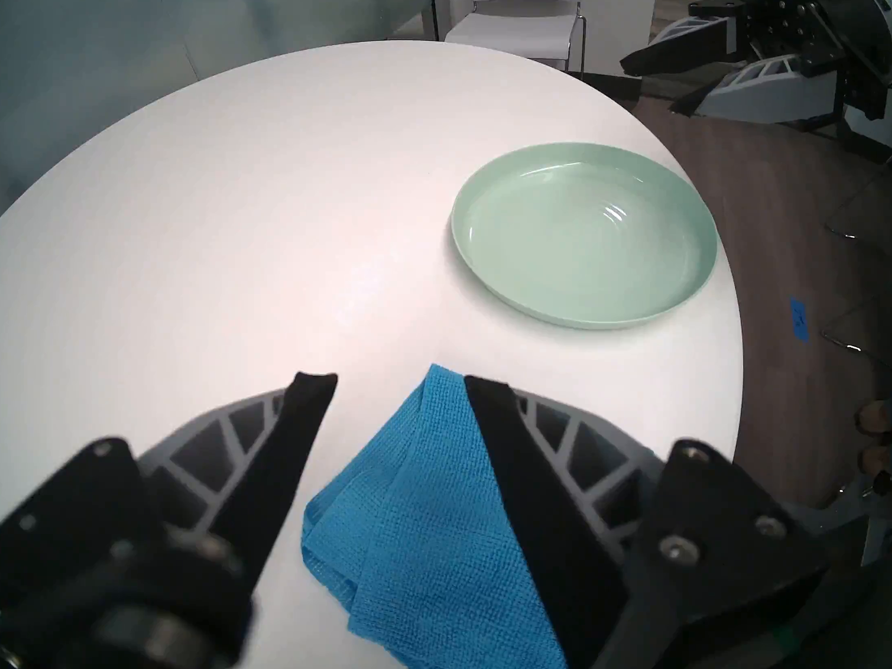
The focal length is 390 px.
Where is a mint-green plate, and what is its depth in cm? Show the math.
Location: (585, 234)
Endpoints: (453, 206), (714, 263)
Size in pixels = sqrt((714 - 453)^2 + (263 - 206)^2) = 267 px
Real size ≈ 18.6 cm
Depth = focal length * real size / size in pixels = 390 * 18.6 / 267 = 27.2 cm
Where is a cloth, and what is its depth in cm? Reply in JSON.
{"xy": [408, 536], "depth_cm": 16.4}
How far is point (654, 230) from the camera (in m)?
0.279
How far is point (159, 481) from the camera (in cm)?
6.7
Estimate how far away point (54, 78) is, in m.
0.592
